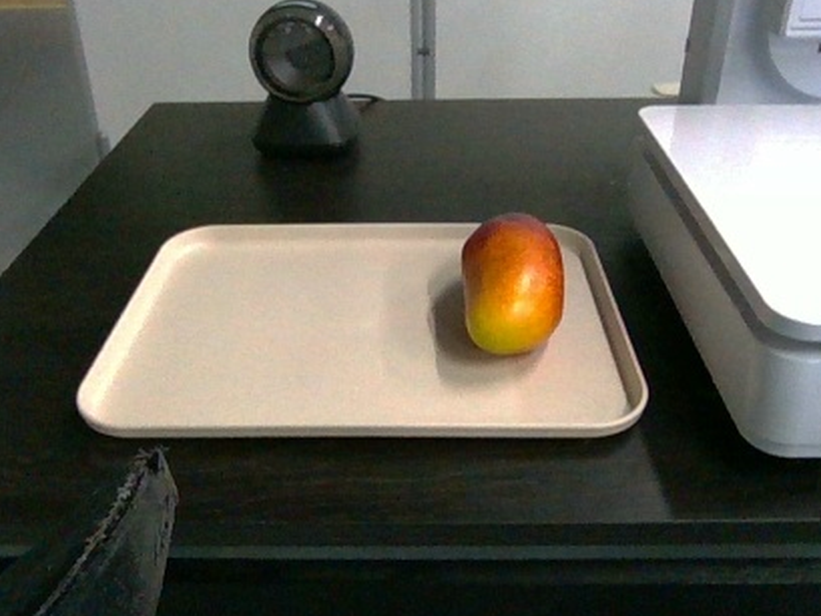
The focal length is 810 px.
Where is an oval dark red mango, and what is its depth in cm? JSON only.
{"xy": [514, 283], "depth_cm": 44.6}
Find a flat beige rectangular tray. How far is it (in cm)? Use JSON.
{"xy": [282, 352], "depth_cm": 47.5}
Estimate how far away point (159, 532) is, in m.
0.096
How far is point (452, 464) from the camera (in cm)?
39.9
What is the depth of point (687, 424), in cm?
41.5
